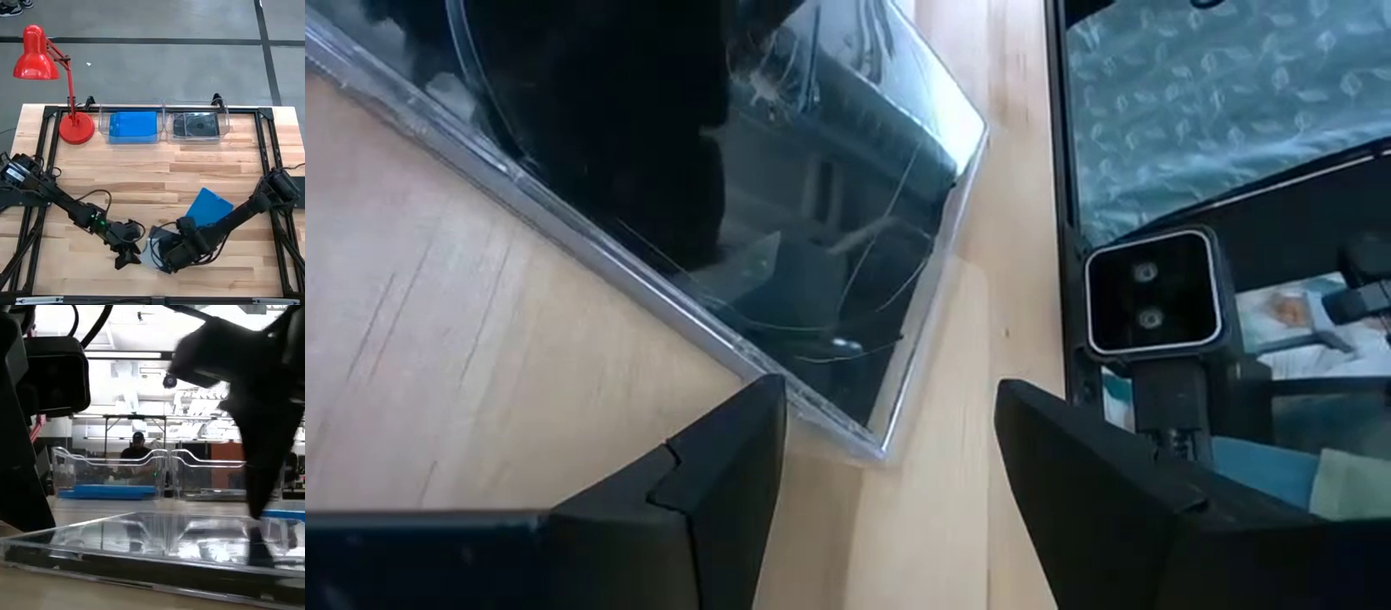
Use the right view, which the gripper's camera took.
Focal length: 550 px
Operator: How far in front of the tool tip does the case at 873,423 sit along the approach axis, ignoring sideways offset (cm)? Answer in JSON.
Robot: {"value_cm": 1.0}
